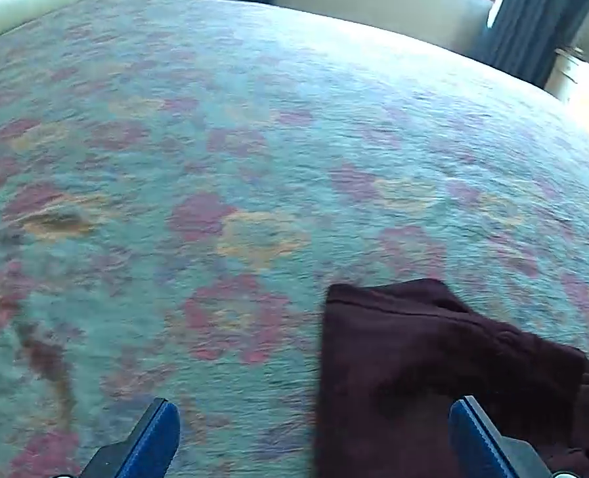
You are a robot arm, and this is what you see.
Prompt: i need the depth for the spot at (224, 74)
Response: Approximately 62.6 centimeters

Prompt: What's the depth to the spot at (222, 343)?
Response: Approximately 24.6 centimeters

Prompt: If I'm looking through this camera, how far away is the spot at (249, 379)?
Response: Approximately 23.0 centimeters

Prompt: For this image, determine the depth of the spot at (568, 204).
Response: Approximately 53.7 centimeters

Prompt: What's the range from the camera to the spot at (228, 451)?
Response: Approximately 19.3 centimeters

